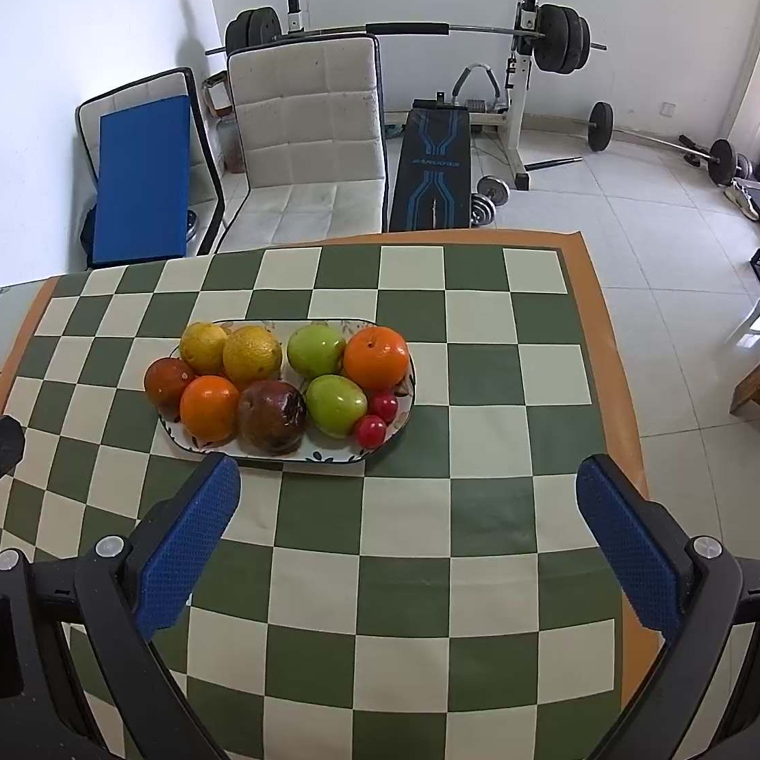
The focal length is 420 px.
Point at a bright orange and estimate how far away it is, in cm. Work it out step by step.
Location: (376, 358)
Edge pixels: (343, 358), (409, 358)
Span in the image = 409 − 343 = 66 px
Real span ≈ 6.0 cm
Depth = focal length × real span / span in the image = 420 × 6.0 / 66 = 38.2 cm
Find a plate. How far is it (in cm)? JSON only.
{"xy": [320, 448], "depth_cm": 37.8}
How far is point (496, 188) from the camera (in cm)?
162.1
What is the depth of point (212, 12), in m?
1.472
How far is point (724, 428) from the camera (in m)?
1.108
